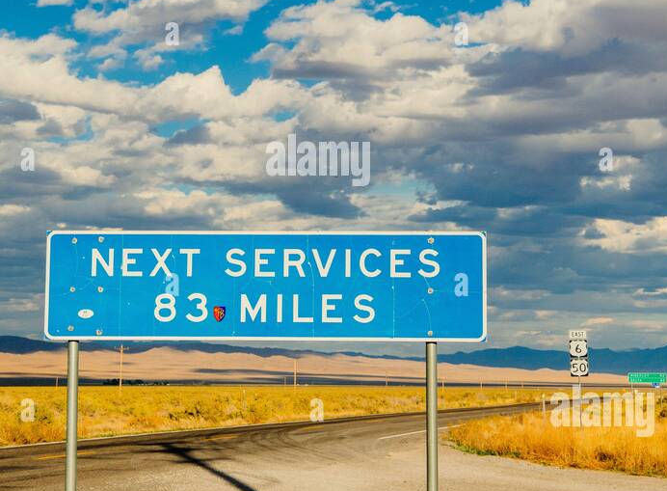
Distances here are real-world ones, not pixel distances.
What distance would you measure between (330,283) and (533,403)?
2411 inches

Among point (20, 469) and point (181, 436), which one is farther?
point (181, 436)

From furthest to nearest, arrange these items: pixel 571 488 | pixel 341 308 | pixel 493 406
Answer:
pixel 493 406 > pixel 571 488 > pixel 341 308

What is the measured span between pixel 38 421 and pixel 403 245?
27.9 meters

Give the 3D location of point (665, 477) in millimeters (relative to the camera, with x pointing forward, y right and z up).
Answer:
(21421, 6701, -4687)

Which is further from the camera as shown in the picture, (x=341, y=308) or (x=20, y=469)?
(x=20, y=469)

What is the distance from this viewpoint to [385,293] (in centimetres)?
837

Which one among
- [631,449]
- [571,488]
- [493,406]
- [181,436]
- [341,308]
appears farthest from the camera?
[493,406]

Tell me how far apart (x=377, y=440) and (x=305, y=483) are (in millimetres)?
12966

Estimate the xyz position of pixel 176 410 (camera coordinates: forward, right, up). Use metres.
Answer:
(47.31, -7.06, -7.42)

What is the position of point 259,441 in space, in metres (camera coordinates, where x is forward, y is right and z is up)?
(30.38, -2.13, -5.64)

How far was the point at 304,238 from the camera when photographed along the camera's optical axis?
8.56m

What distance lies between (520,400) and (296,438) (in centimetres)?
4785

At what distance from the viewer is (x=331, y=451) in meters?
27.3

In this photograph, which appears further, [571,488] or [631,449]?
[631,449]

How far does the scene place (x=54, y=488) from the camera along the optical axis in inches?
682

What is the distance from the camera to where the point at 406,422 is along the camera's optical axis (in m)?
42.5

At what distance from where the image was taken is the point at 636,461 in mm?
22793

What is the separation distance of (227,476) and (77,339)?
12.5 meters

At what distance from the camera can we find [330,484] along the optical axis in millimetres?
19417

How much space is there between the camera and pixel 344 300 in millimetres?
8447

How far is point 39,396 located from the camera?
192 ft

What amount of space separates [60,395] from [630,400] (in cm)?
3219
